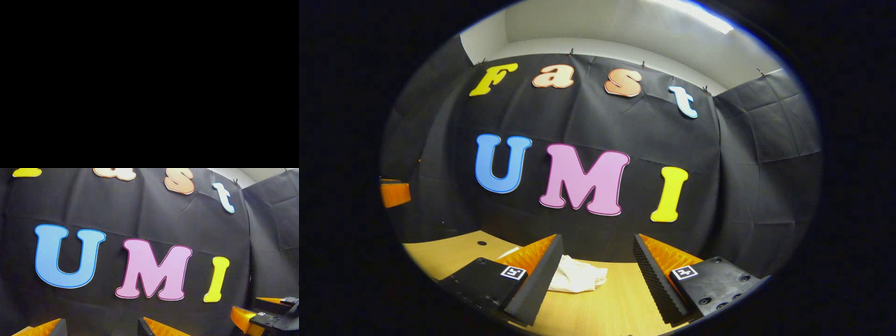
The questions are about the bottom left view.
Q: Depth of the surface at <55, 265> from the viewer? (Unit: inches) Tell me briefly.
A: The surface at <55, 265> has a depth from the camera of 23.1 inches.
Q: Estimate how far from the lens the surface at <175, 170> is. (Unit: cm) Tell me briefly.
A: From the viewpoint of this photo, the surface at <175, 170> is 85.0 centimeters away.
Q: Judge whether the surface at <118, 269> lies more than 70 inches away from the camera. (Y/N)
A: N.
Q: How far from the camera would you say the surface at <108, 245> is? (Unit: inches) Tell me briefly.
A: Seen from the camera, the surface at <108, 245> lies at a depth of 26.5 inches.
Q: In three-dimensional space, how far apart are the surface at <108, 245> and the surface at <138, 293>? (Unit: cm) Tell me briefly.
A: Between the surface at <108, 245> and the surface at <138, 293>, the distance is 28.7 centimeters.
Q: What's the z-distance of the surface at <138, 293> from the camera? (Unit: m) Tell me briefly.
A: The surface at <138, 293> appears at a camera distance of 0.687 meters.
